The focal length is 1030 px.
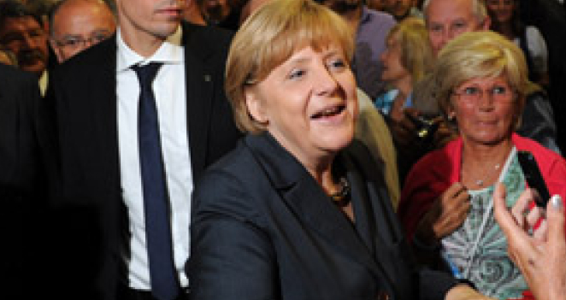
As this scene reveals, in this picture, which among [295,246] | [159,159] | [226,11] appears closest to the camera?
[295,246]

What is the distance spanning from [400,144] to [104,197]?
4.38 feet

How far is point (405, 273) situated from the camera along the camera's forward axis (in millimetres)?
2349

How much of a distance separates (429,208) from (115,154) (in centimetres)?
104

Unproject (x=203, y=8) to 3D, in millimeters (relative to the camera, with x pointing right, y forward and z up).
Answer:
(-498, 6475, 888)

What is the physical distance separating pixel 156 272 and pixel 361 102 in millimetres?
980

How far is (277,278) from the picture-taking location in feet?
6.89

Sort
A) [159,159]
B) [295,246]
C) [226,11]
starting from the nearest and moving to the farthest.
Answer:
[295,246], [159,159], [226,11]

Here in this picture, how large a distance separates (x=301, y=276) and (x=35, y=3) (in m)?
5.81

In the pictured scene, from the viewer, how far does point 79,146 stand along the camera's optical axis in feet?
10.6

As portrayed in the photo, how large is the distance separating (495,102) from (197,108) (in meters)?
1.02

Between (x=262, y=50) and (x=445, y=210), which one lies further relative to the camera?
(x=445, y=210)

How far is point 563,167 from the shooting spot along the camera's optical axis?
338cm

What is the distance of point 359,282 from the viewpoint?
2.16 meters

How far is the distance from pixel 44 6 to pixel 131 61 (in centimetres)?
432

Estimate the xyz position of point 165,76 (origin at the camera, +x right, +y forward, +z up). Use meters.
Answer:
(-0.38, 3.33, 0.24)

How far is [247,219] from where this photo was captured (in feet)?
6.94

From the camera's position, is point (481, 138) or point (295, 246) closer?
point (295, 246)

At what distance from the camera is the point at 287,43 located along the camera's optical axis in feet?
7.62

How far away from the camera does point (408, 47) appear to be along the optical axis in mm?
5069

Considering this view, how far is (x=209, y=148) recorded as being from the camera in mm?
3233

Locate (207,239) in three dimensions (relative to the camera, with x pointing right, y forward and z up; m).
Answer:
(-0.16, 2.11, -0.18)

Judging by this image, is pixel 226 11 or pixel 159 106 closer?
pixel 159 106
